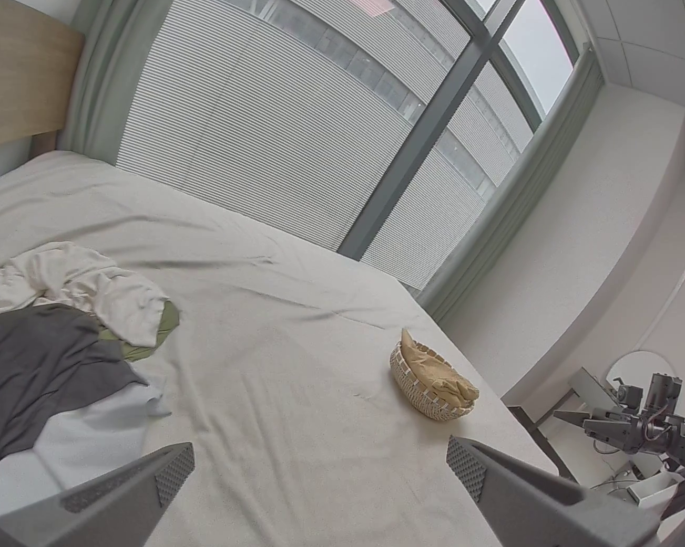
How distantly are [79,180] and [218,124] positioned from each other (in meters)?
0.65

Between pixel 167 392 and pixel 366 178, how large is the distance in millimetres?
1492

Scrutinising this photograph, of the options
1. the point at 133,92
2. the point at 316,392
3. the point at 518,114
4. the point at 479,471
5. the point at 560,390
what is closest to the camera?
the point at 479,471

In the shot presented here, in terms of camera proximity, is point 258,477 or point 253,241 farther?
point 253,241

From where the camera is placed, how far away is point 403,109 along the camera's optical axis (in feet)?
4.69

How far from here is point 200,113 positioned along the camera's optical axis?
102.4 cm

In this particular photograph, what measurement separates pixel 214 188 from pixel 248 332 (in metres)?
0.95

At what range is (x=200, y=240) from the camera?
74.4cm

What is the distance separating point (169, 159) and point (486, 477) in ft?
4.61

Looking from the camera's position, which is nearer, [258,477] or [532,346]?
[258,477]

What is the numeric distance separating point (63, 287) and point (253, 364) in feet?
1.16

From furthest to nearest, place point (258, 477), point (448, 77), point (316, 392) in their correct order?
point (448, 77)
point (316, 392)
point (258, 477)

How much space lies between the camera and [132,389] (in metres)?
0.26

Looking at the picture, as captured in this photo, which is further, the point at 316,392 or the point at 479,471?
the point at 316,392

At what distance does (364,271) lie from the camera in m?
1.54

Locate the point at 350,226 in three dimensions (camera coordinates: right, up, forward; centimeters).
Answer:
(5.3, 28.9, 167.8)

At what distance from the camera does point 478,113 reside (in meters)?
1.53

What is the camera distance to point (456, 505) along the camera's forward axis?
0.41 m

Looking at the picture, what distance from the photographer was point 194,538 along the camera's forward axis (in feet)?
0.58

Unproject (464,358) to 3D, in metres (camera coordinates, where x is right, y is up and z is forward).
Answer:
(0.602, -0.399, 1.229)

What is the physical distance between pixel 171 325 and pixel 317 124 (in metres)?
1.22

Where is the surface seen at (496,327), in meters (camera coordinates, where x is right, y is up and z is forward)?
(1.192, -0.385, 1.933)

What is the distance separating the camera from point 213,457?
0.922 feet
